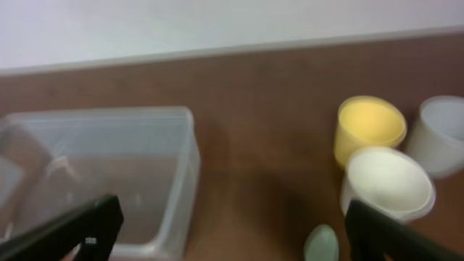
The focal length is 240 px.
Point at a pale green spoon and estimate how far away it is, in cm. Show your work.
Location: (321, 245)
Edges: (305, 242), (338, 242)
Size in the image = 338 - 305 = 33 px
Real size ≈ 3.7 cm
Depth = focal length × real size / size in the image = 240 × 3.7 / 33 = 26.9 cm
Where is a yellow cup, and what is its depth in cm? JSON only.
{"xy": [370, 127], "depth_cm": 31.2}
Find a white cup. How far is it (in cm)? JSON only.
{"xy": [388, 184], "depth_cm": 26.6}
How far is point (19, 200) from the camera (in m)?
0.380
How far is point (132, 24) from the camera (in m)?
0.532
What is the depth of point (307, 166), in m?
0.347
